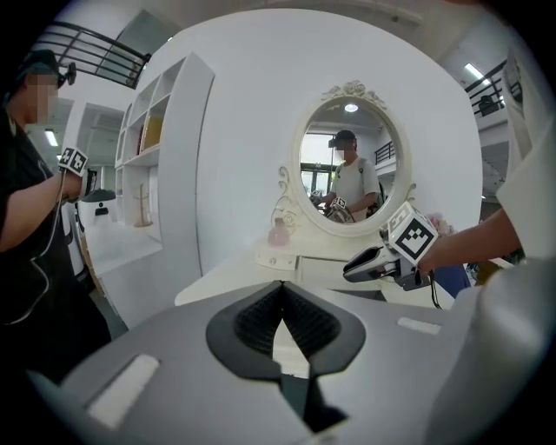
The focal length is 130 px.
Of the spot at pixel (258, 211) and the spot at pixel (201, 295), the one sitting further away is the spot at pixel (258, 211).
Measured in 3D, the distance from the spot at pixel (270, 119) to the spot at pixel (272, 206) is 41.3 centimeters.
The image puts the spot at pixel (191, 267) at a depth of 74.9 centimeters.
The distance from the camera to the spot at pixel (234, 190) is 63.9 centimeters.
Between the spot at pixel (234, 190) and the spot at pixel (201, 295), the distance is 49.0 centimeters.
